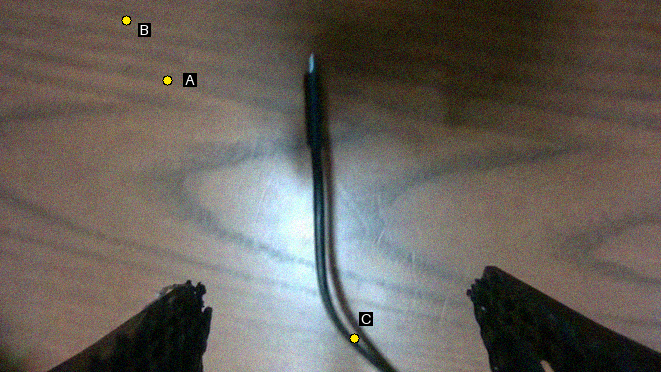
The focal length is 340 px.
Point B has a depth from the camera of 5.5 inches.
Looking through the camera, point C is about 6.9 inches away.
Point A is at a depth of 5.7 inches.
